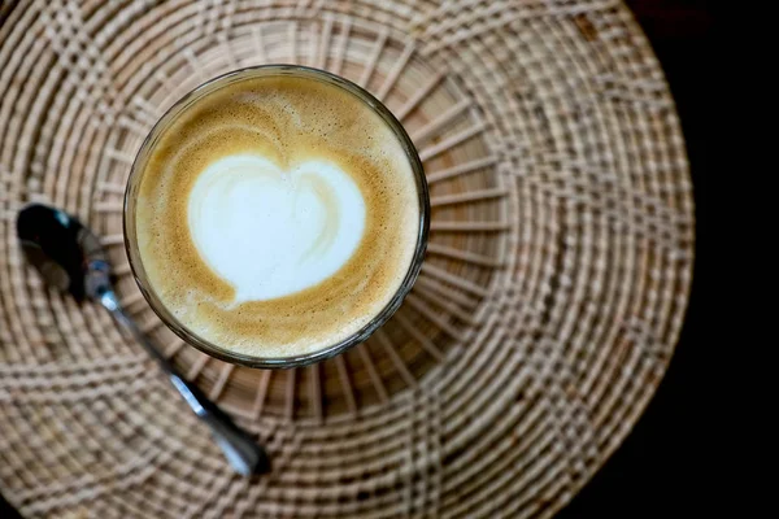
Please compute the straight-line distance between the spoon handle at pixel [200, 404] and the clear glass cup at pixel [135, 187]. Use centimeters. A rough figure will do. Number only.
8
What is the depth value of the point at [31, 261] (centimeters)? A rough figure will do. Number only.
36
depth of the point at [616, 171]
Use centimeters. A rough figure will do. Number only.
36
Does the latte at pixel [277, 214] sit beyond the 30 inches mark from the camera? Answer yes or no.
no
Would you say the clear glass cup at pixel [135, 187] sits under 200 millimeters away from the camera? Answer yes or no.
no
